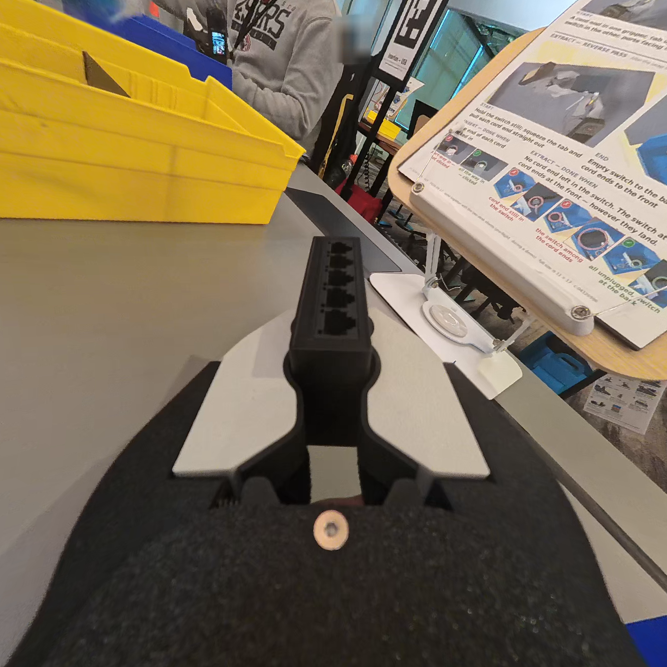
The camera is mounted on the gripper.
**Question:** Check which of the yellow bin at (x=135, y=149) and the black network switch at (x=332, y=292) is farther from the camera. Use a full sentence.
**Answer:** In terms of distance to the camera, between the yellow bin at (x=135, y=149) and the black network switch at (x=332, y=292) the larger belongs to the yellow bin.

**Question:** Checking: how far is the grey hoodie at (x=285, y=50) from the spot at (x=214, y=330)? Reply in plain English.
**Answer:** Straight-line distance, the grey hoodie at (x=285, y=50) to the spot at (x=214, y=330): 1101 millimetres.

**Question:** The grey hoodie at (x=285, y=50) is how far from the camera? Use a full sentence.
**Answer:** In this image, the depth of the grey hoodie at (x=285, y=50) is roughly 881 millimetres.

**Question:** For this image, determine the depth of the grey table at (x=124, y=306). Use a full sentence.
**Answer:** The photo places the grey table at (x=124, y=306) at a depth of 203 millimetres.

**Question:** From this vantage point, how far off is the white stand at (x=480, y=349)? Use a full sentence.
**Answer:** The white stand at (x=480, y=349) has a depth from the camera of 392 millimetres.

